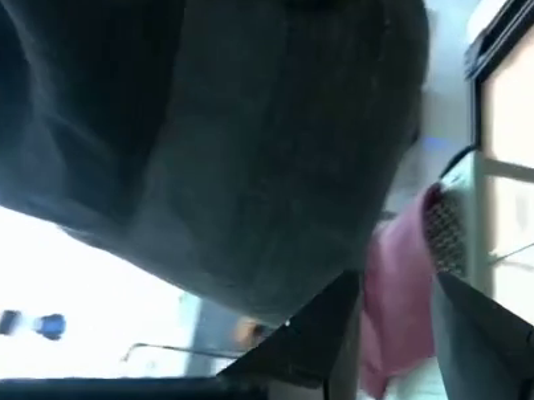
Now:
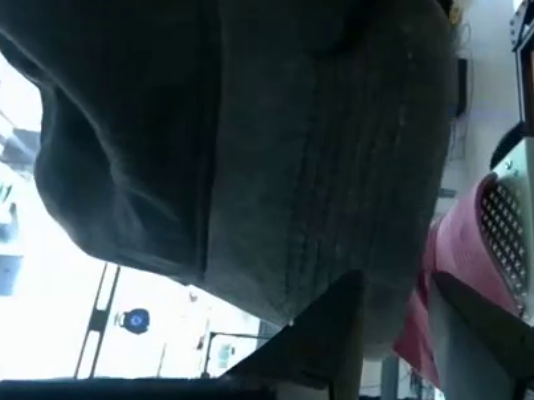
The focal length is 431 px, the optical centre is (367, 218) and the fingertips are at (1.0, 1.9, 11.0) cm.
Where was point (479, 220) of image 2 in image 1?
[423, 227]
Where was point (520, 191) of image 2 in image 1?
[464, 204]
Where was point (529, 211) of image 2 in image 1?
[472, 224]
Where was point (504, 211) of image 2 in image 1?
[447, 223]
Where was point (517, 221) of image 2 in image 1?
[459, 232]
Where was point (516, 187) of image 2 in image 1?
[460, 199]
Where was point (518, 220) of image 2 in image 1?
[461, 231]
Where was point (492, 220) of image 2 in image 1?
[435, 230]
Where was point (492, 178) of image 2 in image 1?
[439, 186]
